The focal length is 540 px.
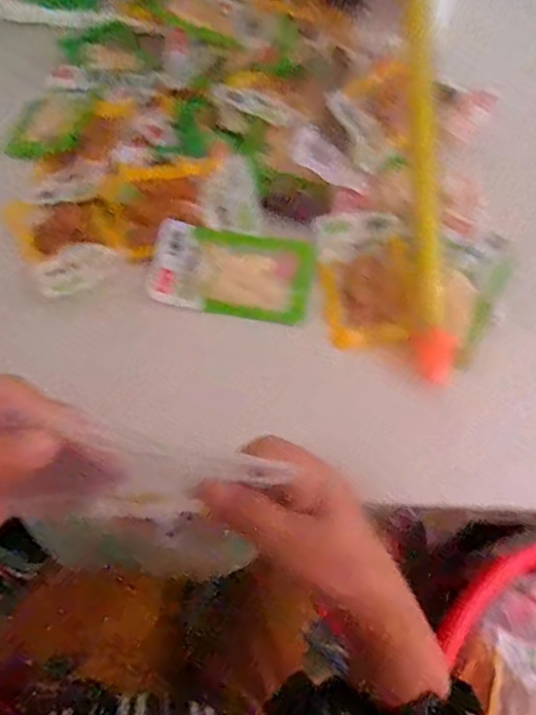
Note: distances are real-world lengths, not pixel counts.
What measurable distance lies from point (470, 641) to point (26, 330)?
660 millimetres

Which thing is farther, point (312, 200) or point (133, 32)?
point (133, 32)

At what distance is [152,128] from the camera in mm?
567

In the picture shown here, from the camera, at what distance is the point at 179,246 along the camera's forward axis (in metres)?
0.51

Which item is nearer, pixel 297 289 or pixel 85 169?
pixel 297 289

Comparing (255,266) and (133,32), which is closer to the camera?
(255,266)

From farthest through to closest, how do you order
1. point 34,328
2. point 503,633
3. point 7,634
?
1. point 503,633
2. point 34,328
3. point 7,634

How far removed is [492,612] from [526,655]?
0.213 feet

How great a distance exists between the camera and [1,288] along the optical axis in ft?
1.65

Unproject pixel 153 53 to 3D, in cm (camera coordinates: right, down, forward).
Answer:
(-13.1, -35.1, 68.5)

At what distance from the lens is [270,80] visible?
567mm

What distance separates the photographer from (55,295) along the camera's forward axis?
1.630ft

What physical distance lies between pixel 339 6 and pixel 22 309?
0.44m

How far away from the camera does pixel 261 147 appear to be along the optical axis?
1.776ft

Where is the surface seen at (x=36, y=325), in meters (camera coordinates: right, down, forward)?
(-0.202, -0.025, 0.499)

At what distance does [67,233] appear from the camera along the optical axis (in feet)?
1.73

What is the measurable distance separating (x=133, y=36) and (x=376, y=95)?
314mm

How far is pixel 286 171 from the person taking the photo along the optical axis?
0.53m

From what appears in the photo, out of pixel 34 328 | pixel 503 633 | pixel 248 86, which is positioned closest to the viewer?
pixel 34 328

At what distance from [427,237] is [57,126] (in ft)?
1.35

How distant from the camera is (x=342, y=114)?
0.56 meters

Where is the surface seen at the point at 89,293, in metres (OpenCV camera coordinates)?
(-0.157, -0.054, 0.503)

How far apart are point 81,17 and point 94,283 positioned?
384mm
